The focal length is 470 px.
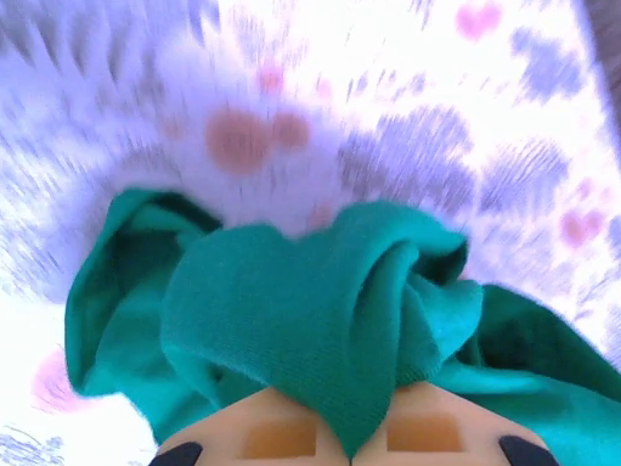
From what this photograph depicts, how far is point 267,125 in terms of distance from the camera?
33.5 centimetres

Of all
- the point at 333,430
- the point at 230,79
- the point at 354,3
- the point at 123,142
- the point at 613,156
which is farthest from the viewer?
the point at 613,156

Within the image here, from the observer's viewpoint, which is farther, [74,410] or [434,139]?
[434,139]

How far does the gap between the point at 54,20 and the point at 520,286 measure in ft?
1.36

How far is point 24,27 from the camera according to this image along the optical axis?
10.79 inches

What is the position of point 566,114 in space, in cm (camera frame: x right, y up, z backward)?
(28.7, 13.2, -50.5)

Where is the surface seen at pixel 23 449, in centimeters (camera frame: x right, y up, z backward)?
(-14.3, -10.8, -24.9)

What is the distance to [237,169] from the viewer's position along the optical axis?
1.053 ft

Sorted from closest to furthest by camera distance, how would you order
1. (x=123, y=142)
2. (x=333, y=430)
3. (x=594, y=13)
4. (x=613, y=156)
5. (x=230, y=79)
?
(x=333, y=430)
(x=123, y=142)
(x=230, y=79)
(x=613, y=156)
(x=594, y=13)

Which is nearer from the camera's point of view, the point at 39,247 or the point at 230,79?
the point at 39,247

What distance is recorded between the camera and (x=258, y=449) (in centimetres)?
7.4

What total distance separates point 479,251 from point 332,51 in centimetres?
21.2

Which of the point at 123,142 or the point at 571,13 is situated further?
the point at 571,13

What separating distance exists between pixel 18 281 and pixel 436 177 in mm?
308

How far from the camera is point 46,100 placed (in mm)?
274

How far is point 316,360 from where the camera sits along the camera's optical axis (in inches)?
3.24

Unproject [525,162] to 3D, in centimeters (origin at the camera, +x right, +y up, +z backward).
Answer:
(21.6, 7.1, -45.9)

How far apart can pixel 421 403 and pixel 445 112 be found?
0.38m

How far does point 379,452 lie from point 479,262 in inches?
14.74

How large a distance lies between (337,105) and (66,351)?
244 mm

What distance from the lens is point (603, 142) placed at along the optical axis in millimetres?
530

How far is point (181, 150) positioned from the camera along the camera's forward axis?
30.5 cm

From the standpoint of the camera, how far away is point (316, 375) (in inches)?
3.17
